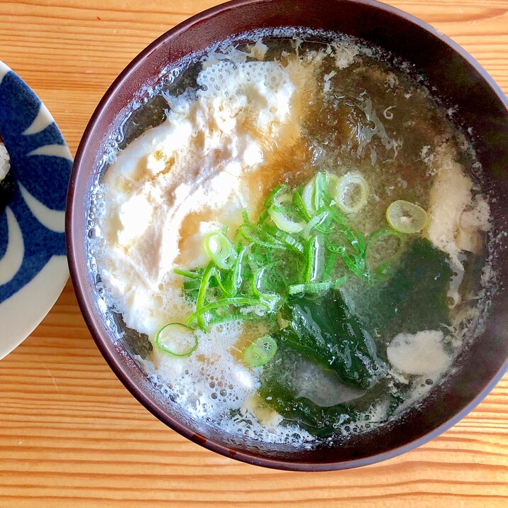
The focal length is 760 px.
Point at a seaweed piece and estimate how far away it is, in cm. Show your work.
Position in the image: (332, 338)
Edge pixels: (288, 302), (377, 376)
Span in the image = √((377 - 288)² + (376 - 302)²) = 116 px
Physical span ≈ 2.8 cm
Depth = focal length · physical span / span in the image = 760 · 2.8 / 116 = 18.3 cm
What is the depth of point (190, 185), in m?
0.182
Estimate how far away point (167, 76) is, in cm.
18.2
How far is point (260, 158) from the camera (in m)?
0.187
